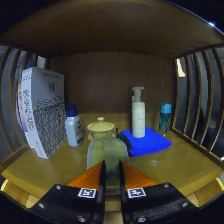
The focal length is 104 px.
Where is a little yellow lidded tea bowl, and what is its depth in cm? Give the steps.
Position in the image: (100, 127)
Opposite edges: (88, 130), (114, 125)
Apparent size = √((114 − 88)² + (130 − 125)²) = 26 px
True size ≈ 7.4 cm
Distance = focal length × true size / apparent size = 104 × 7.4 / 26 = 29.6 cm
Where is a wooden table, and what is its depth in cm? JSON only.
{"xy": [181, 165], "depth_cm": 18.4}
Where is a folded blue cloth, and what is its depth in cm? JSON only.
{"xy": [150, 142], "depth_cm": 27.6}
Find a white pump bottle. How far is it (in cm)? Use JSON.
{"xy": [138, 114], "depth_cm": 30.9}
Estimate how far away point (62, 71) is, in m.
0.34
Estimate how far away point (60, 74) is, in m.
0.27
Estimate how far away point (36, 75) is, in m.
0.16
